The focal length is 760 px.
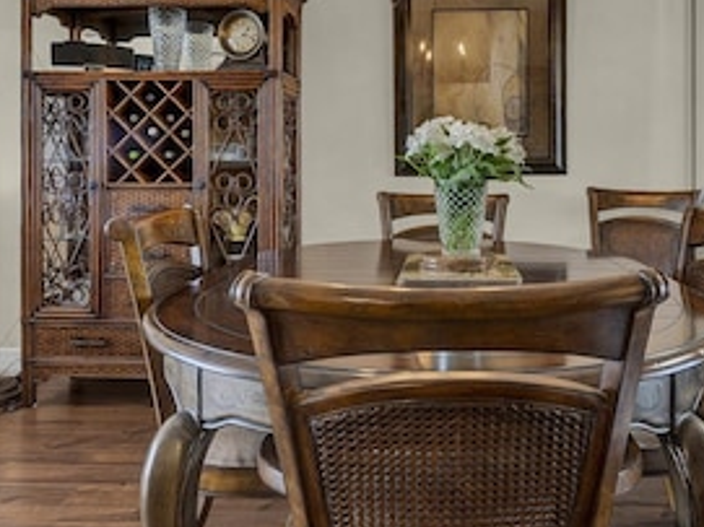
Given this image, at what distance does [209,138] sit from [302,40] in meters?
0.72

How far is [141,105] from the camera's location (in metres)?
3.14

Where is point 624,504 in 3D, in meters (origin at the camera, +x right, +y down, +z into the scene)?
(0.84, 0.73, 2.33)

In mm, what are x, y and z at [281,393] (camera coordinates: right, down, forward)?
(-75, 142, 898)

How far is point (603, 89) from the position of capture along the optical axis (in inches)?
131

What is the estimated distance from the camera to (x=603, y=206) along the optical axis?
107 inches

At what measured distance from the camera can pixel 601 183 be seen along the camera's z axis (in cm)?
340

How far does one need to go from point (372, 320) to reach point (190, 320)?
0.73m

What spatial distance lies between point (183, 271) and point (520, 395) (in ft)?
4.04

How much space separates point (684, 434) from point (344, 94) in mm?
2565

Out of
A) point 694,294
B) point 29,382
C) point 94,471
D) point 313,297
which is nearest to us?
point 313,297

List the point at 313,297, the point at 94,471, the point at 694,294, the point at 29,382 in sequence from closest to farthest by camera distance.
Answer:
1. the point at 313,297
2. the point at 694,294
3. the point at 94,471
4. the point at 29,382

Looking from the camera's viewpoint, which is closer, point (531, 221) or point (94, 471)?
point (94, 471)

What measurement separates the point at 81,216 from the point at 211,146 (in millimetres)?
627

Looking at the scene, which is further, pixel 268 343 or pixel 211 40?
pixel 211 40

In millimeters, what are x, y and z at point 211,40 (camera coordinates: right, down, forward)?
(-576, -946, 3149)

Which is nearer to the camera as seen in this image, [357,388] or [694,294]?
[357,388]

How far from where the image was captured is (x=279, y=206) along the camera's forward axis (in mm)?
3166

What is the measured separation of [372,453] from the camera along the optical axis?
916 millimetres

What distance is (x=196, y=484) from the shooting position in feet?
4.56

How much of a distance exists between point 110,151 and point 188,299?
1740 mm

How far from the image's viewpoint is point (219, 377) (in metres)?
1.33

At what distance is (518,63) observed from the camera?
3.33 m
